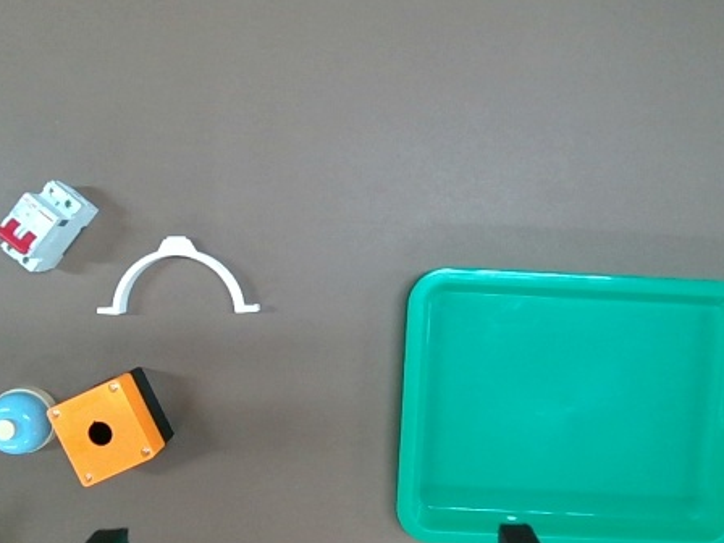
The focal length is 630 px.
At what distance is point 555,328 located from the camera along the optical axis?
1.964ft

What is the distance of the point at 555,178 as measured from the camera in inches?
23.43

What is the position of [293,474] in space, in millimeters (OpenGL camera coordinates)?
(-68, -201, -607)

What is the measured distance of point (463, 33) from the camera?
59.1cm

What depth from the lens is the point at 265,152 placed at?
1.956 ft

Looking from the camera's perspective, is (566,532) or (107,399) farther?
(566,532)

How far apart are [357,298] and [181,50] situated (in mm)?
284

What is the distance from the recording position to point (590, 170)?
1.952 ft

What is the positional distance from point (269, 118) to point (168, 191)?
11.7cm

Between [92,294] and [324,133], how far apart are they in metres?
0.272

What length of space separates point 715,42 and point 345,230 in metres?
0.384

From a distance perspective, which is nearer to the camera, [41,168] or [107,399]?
[107,399]

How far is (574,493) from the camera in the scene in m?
0.604

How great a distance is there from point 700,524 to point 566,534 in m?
0.134

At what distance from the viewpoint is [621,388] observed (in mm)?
600

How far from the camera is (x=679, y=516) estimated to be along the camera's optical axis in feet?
1.960

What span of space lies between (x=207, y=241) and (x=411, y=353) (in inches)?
8.68

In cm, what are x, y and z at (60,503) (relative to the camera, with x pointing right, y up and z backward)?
(-30.3, -23.3, -60.8)

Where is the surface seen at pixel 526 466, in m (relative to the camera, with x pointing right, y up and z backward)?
(0.161, -0.191, -0.604)

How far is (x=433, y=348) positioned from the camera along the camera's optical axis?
23.62 inches
